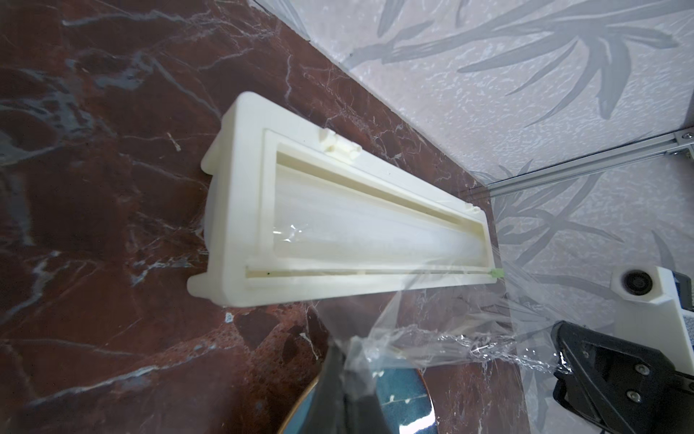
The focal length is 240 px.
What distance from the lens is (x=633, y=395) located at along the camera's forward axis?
0.181 meters

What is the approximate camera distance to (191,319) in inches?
5.72

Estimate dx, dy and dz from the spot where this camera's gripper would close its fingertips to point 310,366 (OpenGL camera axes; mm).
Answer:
(-28, -63, -99)

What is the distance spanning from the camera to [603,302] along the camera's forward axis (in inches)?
21.73

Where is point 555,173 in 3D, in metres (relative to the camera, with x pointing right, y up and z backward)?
(0.548, 0.104, -0.635)

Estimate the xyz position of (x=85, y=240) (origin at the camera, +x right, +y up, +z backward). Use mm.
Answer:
(-130, -12, -121)

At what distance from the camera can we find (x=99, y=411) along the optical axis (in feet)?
0.373

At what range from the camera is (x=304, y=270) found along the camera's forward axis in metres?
0.119

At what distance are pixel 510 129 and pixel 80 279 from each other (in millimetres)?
632

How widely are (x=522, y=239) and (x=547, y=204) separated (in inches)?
4.22

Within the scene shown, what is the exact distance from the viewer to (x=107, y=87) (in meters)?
0.139

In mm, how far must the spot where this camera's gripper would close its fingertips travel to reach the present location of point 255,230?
59

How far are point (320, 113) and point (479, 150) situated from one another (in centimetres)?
45.5

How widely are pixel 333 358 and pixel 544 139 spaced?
664mm

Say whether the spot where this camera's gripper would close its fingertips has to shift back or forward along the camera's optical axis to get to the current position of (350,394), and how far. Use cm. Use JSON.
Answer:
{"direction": "back", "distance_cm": 2.7}

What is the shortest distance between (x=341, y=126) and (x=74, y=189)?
0.223 metres

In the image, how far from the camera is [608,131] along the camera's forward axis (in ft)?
1.669

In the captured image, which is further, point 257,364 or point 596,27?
point 596,27

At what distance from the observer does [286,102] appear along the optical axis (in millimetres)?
230

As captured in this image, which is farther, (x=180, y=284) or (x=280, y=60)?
(x=280, y=60)

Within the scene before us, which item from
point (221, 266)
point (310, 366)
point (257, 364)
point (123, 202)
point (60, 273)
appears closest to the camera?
point (221, 266)

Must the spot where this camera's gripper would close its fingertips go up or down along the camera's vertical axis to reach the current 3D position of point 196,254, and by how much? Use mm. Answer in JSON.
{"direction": "up", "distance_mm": 27}

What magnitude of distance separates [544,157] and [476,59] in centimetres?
41.2

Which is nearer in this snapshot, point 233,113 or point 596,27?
point 233,113

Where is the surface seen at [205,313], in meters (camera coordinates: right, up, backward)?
(-0.087, -0.057, -0.151)

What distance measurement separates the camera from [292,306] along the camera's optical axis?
193 millimetres

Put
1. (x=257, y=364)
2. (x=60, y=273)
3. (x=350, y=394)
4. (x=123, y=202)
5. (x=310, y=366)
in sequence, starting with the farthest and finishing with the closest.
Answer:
(x=310, y=366)
(x=257, y=364)
(x=123, y=202)
(x=60, y=273)
(x=350, y=394)
